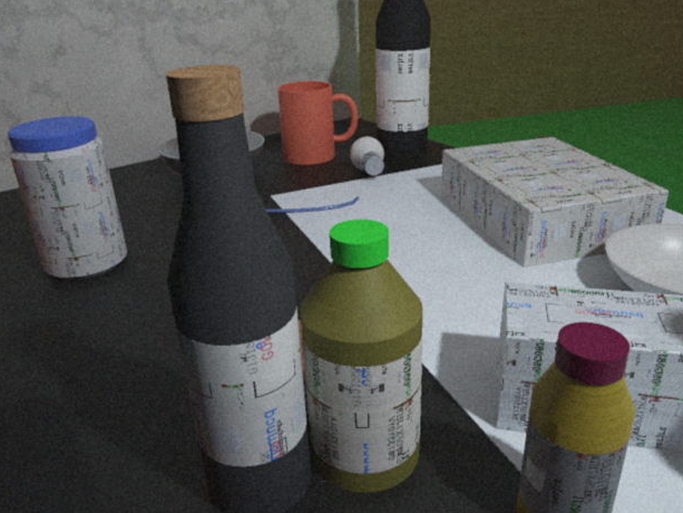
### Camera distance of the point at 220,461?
308 mm.

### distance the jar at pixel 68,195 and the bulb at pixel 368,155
376 mm.

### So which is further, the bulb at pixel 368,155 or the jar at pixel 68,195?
The bulb.

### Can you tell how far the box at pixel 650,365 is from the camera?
331 mm.

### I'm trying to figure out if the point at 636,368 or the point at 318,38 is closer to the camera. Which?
The point at 636,368.

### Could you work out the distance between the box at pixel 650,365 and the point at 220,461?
240 mm.

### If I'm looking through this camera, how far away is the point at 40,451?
362 mm.

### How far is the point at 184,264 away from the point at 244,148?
58 mm.

